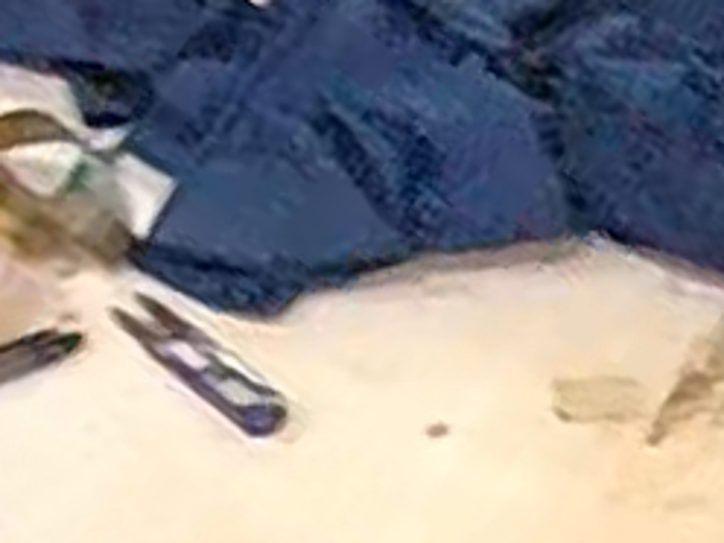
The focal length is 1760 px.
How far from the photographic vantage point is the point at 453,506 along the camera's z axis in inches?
23.62

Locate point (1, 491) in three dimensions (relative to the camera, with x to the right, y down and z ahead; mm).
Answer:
(-125, 76, 624)

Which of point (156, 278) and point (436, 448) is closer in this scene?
point (436, 448)

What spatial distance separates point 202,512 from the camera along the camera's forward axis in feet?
2.002

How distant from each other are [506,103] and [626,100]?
0.052 m

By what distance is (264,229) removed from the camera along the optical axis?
734mm

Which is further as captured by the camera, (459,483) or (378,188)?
(378,188)

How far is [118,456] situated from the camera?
2.084 feet

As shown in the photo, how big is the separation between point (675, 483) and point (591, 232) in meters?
0.155

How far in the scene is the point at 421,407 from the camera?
643 millimetres

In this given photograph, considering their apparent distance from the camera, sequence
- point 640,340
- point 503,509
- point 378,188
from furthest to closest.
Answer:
point 378,188 → point 640,340 → point 503,509

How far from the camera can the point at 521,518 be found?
59.2cm

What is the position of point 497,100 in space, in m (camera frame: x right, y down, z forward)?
(0.059, -0.074, 0.762)

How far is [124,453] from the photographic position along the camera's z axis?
636 millimetres

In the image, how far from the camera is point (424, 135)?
754 mm

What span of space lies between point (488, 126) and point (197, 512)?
23.2cm

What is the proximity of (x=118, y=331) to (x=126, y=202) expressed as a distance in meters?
0.089

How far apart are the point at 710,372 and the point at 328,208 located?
0.179 metres

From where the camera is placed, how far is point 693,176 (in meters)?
0.720

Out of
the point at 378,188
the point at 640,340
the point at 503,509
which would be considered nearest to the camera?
the point at 503,509

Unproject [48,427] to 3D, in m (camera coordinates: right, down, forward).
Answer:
(-0.114, 0.056, 0.648)

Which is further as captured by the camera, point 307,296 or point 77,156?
point 77,156

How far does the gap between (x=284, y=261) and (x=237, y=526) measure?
0.150m
